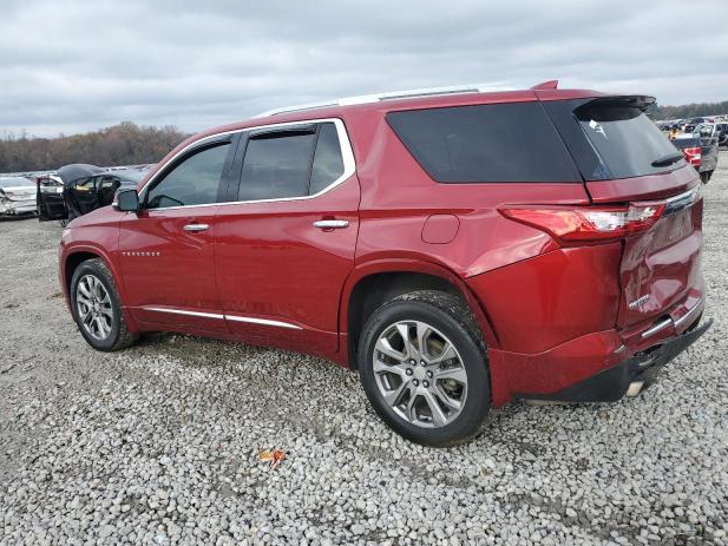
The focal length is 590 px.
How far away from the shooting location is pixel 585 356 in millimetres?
2582

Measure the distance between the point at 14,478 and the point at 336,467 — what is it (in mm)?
1658

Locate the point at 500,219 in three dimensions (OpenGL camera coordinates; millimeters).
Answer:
(612, 238, -2658)

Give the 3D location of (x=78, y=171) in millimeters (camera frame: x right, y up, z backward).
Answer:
(-7650, 2719, -15929)

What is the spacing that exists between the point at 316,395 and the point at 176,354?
1.53 metres

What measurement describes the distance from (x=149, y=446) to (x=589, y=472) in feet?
7.60

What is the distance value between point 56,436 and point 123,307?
54.1 inches

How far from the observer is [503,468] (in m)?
2.89

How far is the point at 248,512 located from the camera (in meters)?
2.66

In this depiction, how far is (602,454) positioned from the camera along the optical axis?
9.71 ft

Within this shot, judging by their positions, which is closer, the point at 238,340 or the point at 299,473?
the point at 299,473

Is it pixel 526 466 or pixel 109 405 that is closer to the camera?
pixel 526 466

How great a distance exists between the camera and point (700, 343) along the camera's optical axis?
4.30 metres

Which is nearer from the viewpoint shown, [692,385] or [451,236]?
[451,236]

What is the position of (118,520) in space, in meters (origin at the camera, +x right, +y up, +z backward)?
(-1.10, -1.11, -2.65)

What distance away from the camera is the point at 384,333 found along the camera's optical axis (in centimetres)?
309

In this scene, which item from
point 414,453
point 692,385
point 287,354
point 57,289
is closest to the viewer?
point 414,453

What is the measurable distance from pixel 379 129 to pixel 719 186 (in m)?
15.7

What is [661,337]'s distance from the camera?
2785 millimetres

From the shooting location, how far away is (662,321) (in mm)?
2816

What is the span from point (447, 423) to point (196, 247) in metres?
2.05

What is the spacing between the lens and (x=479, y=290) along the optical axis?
2.72 m

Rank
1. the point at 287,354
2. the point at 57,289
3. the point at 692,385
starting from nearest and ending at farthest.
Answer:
1. the point at 692,385
2. the point at 287,354
3. the point at 57,289
